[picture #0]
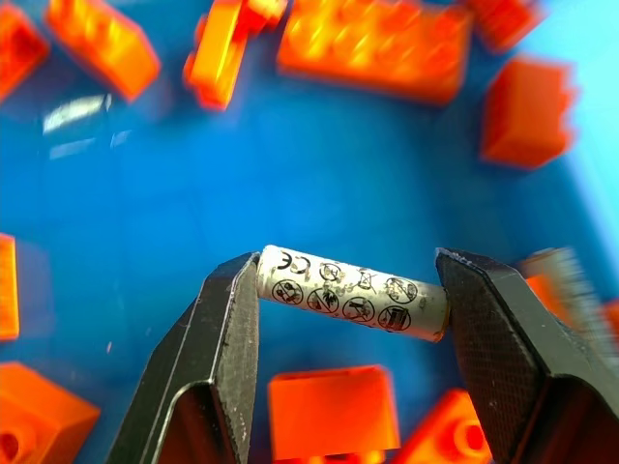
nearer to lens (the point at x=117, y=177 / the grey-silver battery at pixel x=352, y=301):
grey-silver battery at pixel x=352, y=301
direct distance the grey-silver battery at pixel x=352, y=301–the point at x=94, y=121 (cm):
11
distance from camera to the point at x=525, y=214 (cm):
12
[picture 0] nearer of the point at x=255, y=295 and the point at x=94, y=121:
point at x=255, y=295
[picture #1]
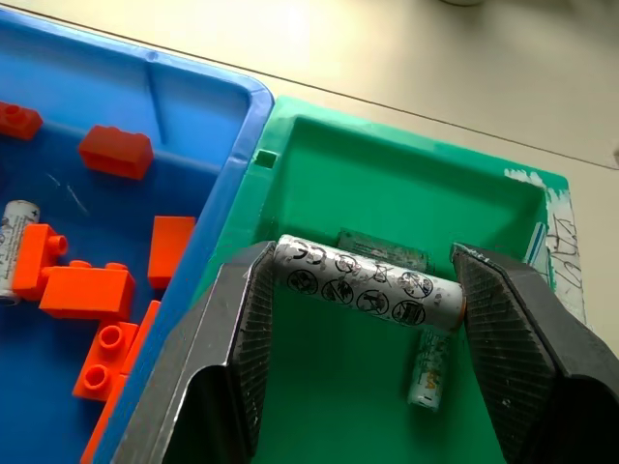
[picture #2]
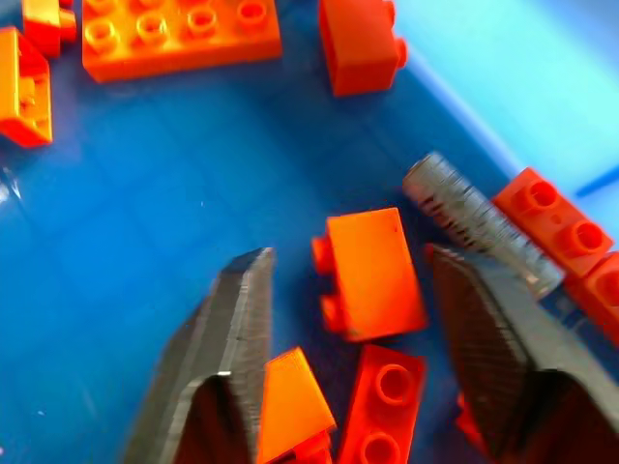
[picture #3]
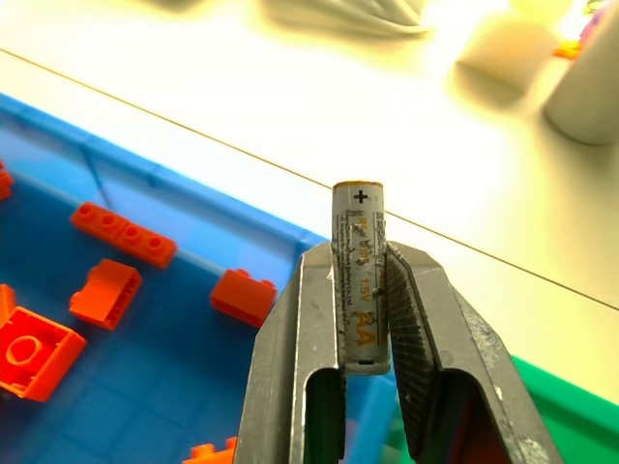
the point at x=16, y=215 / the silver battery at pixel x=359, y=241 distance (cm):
22
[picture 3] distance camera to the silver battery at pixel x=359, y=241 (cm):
9
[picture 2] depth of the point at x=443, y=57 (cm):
13
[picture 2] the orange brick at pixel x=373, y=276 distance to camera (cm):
10
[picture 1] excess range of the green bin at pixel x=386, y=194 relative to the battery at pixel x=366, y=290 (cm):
7
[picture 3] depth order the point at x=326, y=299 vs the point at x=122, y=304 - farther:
point at x=122, y=304
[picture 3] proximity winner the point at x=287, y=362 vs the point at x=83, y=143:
point at x=287, y=362
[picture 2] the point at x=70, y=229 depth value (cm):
11
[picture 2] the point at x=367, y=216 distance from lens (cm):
10
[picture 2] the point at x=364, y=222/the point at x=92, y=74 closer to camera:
point at x=364, y=222
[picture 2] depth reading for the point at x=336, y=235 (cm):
10
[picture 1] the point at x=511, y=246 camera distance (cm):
16
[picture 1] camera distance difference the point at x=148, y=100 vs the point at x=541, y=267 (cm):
5
